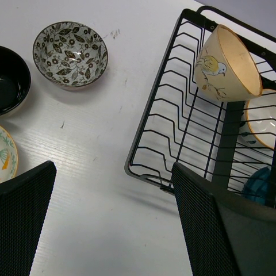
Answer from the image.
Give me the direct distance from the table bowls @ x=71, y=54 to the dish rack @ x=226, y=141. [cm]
roughly 32.5cm
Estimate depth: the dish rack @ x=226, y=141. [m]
Roughly 0.428m.
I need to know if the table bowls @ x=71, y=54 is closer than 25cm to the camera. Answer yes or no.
no
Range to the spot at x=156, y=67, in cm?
Depth: 45.5cm.
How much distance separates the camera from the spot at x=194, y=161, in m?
Somewhere near 0.429m.
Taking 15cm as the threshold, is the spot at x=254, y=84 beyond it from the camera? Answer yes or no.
yes
